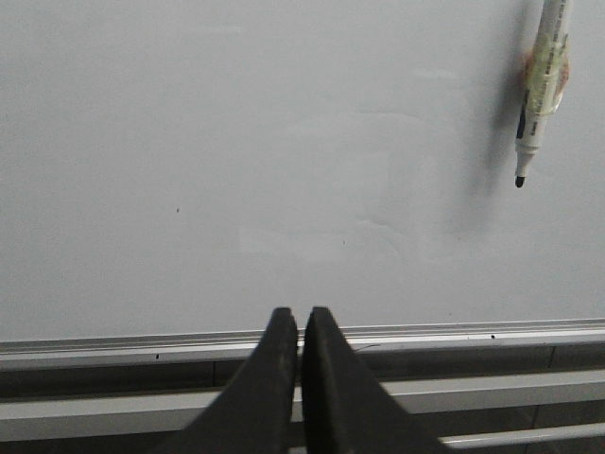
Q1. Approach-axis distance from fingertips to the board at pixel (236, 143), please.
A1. About 17.0 cm along the axis.

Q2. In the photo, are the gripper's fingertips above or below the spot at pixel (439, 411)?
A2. The gripper's fingertips appear above the spot at pixel (439, 411) in the photo.

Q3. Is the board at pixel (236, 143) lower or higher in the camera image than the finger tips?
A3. The board at pixel (236, 143) is higher in the camera image.

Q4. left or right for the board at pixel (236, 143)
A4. Looks like left.

